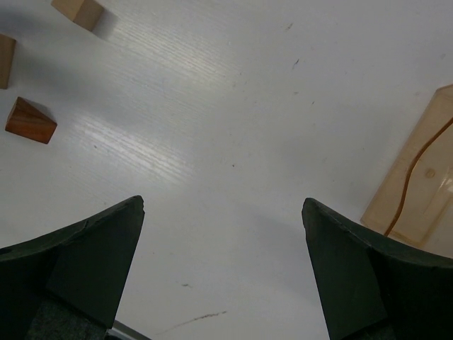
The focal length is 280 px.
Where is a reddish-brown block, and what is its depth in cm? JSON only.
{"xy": [27, 122], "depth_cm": 31.0}
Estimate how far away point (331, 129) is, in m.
0.285
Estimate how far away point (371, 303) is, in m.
0.075
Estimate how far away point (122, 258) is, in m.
0.122
